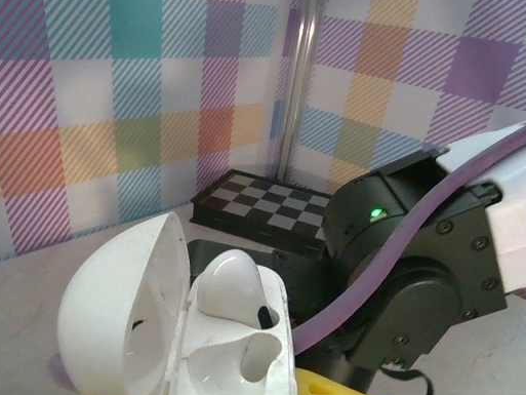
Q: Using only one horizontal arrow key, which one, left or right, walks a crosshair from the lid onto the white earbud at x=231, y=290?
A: right
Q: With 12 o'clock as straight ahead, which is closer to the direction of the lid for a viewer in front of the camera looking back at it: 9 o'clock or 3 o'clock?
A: 3 o'clock
